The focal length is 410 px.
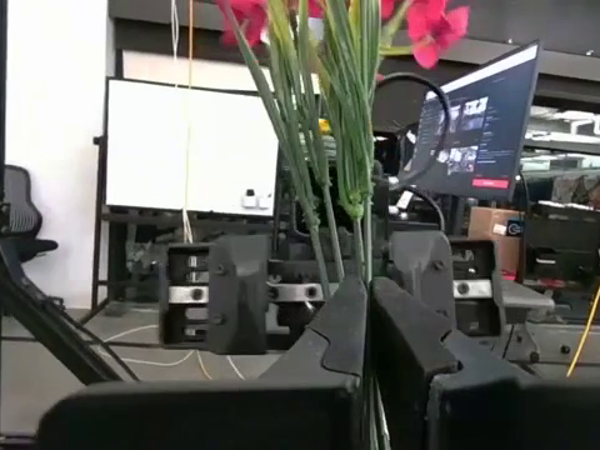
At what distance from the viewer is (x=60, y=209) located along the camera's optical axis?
9.855 ft

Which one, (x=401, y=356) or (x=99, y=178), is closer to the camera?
(x=401, y=356)

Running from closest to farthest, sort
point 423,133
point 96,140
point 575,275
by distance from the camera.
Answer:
point 423,133
point 575,275
point 96,140

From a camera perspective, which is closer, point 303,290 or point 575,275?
point 303,290

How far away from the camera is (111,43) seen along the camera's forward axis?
3.08 m

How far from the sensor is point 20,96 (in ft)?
9.53

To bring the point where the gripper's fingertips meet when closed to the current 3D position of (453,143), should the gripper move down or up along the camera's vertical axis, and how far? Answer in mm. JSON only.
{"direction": "up", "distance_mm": 230}

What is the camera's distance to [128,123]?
9.299ft

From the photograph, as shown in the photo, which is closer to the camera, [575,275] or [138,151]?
[575,275]

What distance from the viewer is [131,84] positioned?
282.8 centimetres

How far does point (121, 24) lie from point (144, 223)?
1531 mm

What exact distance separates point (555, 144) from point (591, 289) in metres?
1.93

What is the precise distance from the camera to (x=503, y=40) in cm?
321.6

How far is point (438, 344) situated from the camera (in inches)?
2.60

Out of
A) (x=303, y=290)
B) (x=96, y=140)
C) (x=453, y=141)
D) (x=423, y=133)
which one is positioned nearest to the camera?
(x=303, y=290)

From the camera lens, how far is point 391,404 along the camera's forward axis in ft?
0.27

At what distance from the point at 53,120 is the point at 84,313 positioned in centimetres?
135.9

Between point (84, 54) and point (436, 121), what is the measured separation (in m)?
2.78

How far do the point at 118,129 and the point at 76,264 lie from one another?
101.8 centimetres

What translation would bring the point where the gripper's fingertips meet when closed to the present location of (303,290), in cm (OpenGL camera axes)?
(-1.8, -1.4, -9.5)

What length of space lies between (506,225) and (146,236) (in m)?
2.47

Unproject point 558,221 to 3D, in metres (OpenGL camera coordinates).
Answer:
(1.282, 0.015, -1.897)

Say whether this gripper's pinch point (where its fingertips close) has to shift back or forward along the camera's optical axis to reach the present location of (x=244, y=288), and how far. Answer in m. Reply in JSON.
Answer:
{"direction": "forward", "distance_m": 0.084}

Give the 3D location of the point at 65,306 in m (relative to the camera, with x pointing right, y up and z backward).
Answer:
(-1.669, -0.587, -3.047)

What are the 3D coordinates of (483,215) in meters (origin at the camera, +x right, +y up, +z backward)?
(1.007, 0.052, -2.143)

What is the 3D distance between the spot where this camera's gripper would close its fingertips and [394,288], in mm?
14

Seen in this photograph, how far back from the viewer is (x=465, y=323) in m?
0.20
